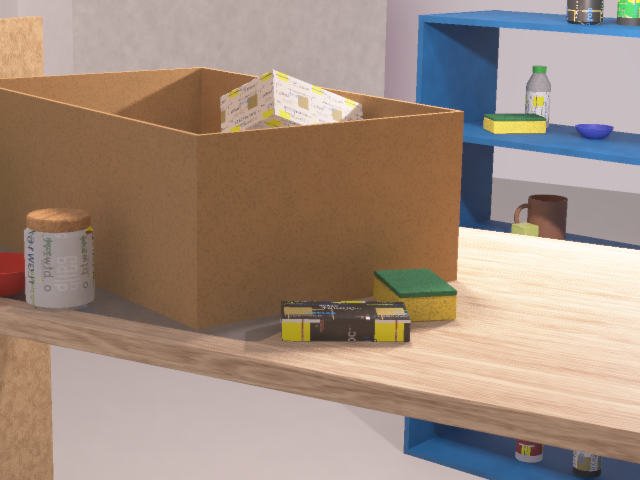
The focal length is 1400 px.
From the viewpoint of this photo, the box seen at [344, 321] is 1.53 meters away.
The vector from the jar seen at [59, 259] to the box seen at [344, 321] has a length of 0.34 meters.
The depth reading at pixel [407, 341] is 1.54 meters.
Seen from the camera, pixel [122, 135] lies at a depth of 1.65 meters.
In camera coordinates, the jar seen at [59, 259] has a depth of 1.62 meters.
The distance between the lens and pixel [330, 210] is 1.66 meters.
